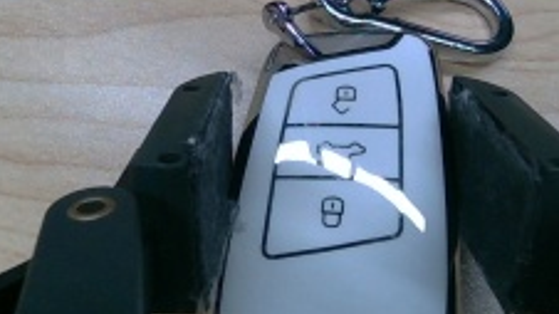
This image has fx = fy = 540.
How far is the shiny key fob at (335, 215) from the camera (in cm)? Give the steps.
Physical size: about 3.2 cm
Opposite edges: (236, 215), (448, 215)
Apparent size = 448 - 236 = 212 px
Depth = focal length * physical size / apparent size = 540 * 3.2 / 212 = 8.2 cm
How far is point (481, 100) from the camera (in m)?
0.09
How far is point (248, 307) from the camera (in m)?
0.08
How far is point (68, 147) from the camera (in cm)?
11.3
